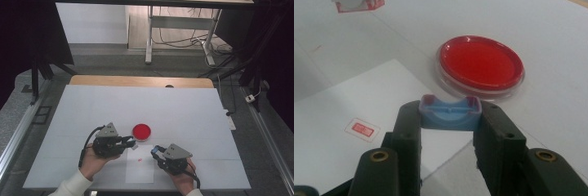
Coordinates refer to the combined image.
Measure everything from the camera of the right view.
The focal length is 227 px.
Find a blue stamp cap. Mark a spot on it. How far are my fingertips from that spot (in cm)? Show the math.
Where the fingertips would meet: at (445, 124), depth ~ 11.2 cm
Blue stamp cap: at (449, 114), depth ~ 8.3 cm
Forward = object depth - fingertip depth = 8.3 - 11.2 = -2.9 cm
Right of the fingertips ~ -0.1 cm
Down from the fingertips ~ -0.6 cm
Distance = sqrt(forward**2 + right**2 + down**2) = sqrt((-2.9)**2 + (-0.1)**2 + (-0.6)**2) = 3.0 cm
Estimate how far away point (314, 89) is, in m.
0.176
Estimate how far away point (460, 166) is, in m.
0.143
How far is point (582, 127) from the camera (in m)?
0.177
